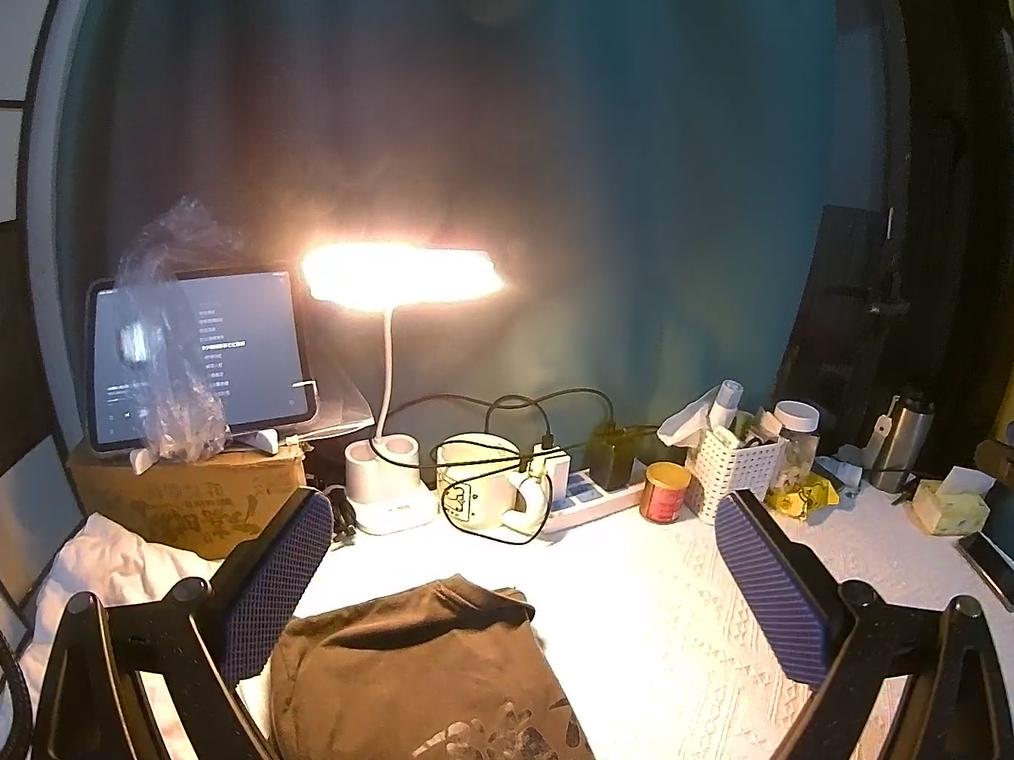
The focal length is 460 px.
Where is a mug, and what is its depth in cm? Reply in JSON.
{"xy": [484, 482], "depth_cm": 49.0}
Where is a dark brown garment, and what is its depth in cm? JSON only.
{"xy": [417, 704], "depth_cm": 26.2}
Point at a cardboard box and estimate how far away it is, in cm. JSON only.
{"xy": [188, 504], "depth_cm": 33.8}
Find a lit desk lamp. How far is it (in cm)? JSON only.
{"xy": [403, 278], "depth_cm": 38.4}
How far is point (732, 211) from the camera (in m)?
0.450
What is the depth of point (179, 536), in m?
0.341
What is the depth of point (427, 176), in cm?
43.4
